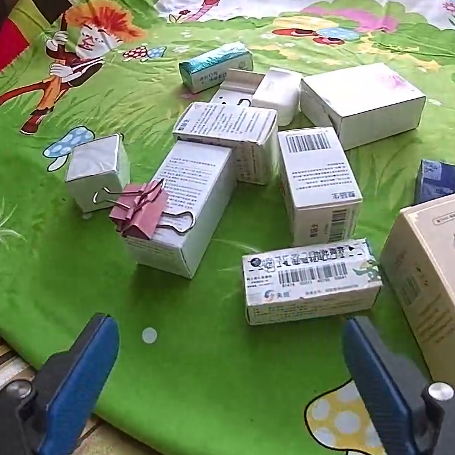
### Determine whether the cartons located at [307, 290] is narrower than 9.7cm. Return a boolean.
true

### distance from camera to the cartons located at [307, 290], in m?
roughly 0.179m

